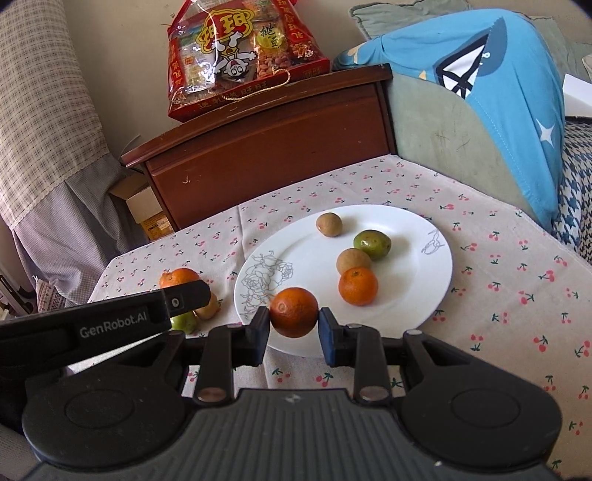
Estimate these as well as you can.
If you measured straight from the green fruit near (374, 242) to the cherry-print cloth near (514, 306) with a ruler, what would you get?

5.3 inches

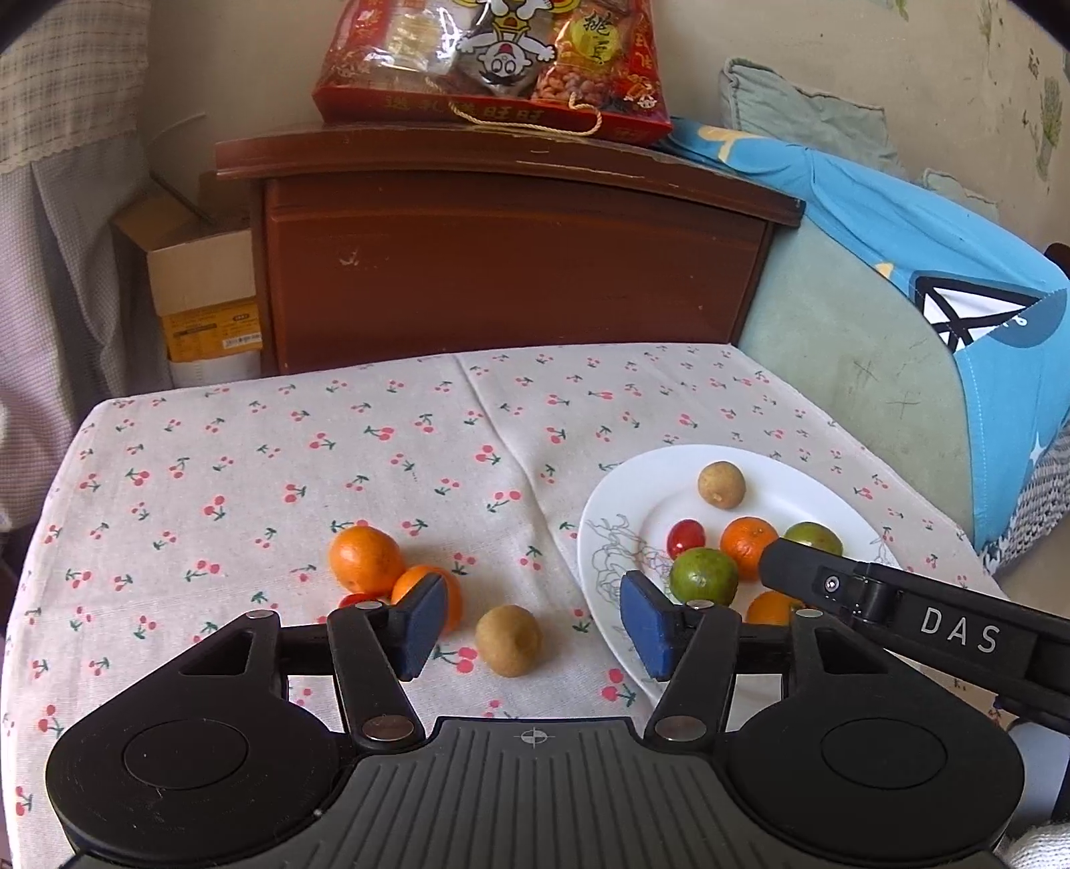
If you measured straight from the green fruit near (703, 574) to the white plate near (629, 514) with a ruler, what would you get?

2.5 inches

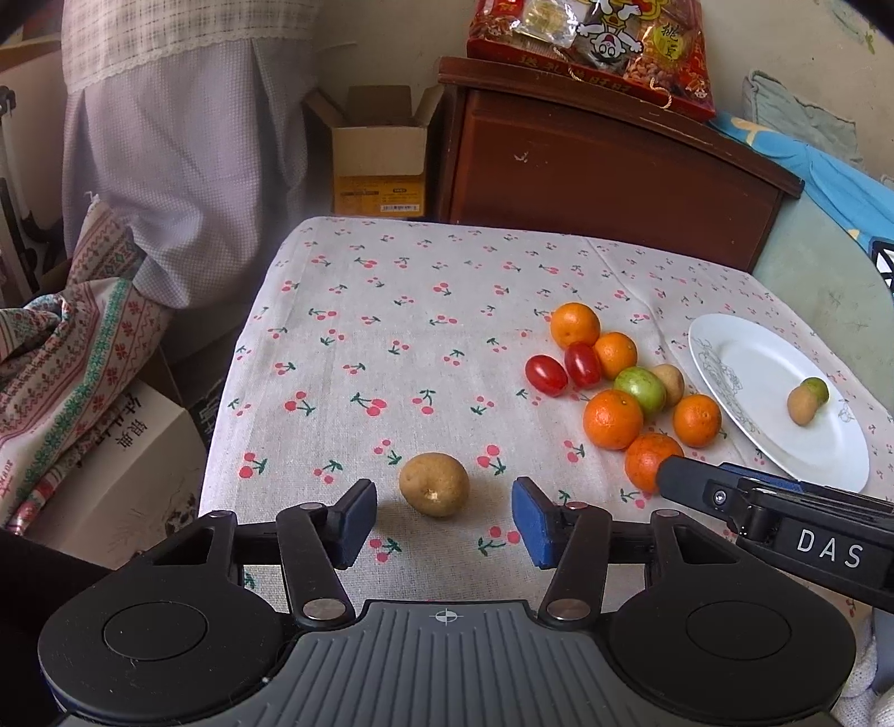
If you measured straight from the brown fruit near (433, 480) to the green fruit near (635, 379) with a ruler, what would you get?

5.2 inches

